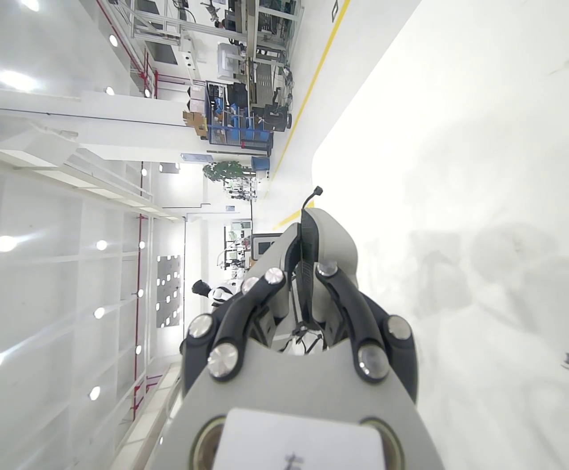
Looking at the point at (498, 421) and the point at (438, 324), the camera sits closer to the point at (498, 421).
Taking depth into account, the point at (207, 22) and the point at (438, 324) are 16.4 feet apart.
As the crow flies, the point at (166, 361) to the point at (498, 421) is 27.0 feet.
